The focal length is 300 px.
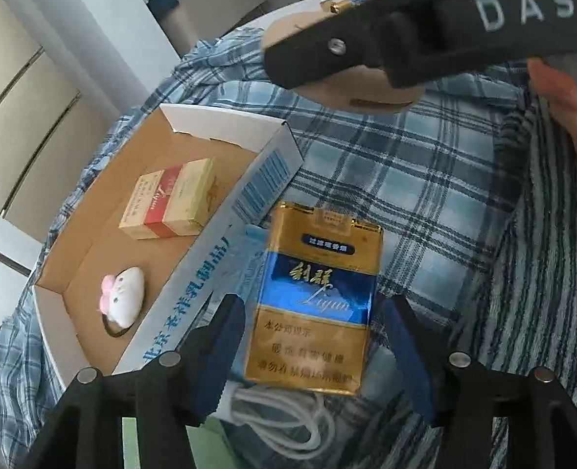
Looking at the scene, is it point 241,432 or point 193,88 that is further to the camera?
point 193,88

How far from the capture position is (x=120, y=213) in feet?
0.897

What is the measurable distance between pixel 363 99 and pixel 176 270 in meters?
0.124

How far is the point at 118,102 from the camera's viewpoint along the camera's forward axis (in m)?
1.323

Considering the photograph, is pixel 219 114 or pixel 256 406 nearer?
pixel 256 406

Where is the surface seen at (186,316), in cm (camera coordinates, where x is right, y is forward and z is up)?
(-6.4, 17.4, -5.1)

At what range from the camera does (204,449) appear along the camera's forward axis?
0.127 meters

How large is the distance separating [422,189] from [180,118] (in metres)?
0.234

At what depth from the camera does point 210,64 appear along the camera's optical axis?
0.965 feet

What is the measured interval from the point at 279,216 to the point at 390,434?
0.110 metres

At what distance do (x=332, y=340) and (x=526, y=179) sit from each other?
12.4 centimetres

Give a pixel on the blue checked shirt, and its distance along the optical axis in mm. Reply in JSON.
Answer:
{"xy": [413, 167], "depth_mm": 181}

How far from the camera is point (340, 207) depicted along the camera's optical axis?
0.606 feet

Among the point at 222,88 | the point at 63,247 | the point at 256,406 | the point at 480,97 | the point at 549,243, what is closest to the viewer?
the point at 549,243

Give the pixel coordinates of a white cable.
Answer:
(286, 425)

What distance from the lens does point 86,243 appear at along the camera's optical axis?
0.265m

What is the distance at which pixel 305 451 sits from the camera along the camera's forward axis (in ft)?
0.394

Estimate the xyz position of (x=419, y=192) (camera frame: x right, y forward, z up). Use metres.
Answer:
(0.081, 0.172, 0.026)

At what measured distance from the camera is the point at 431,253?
0.151 metres
